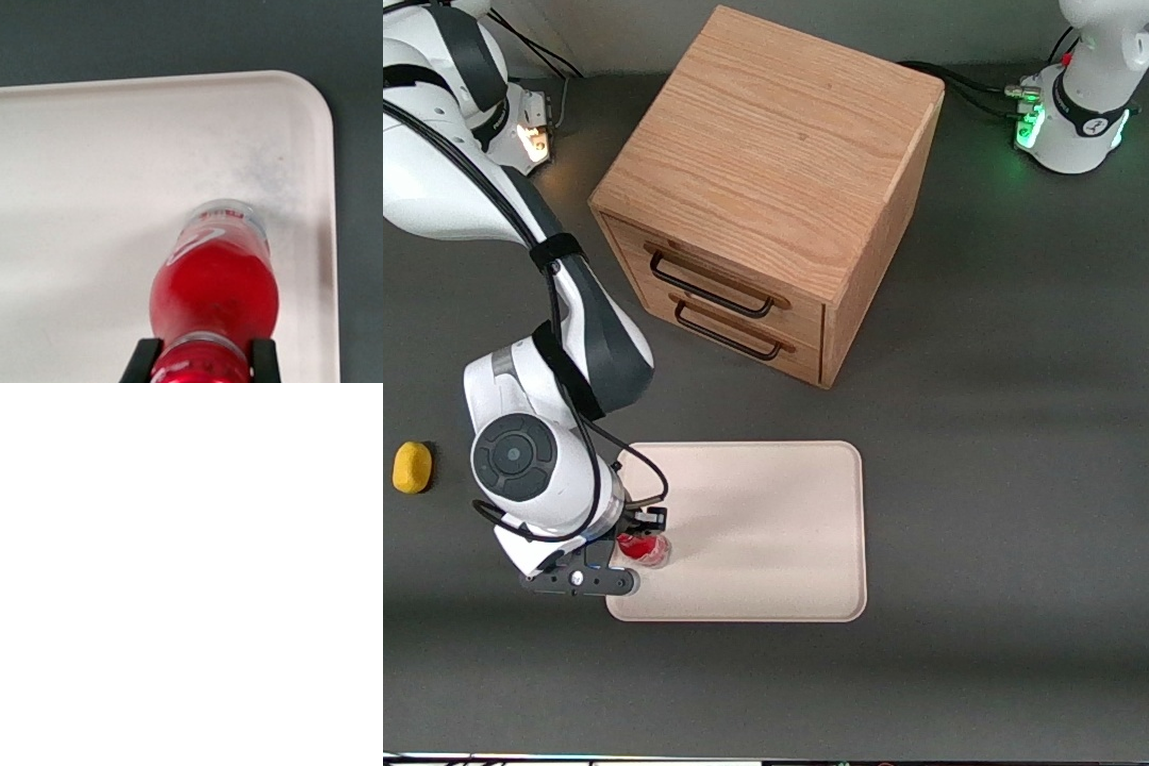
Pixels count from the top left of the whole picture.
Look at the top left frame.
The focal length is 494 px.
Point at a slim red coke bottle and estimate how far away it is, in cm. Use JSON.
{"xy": [212, 294], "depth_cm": 16.4}
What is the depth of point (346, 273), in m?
0.302
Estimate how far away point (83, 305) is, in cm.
30.6
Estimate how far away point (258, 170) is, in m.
0.294
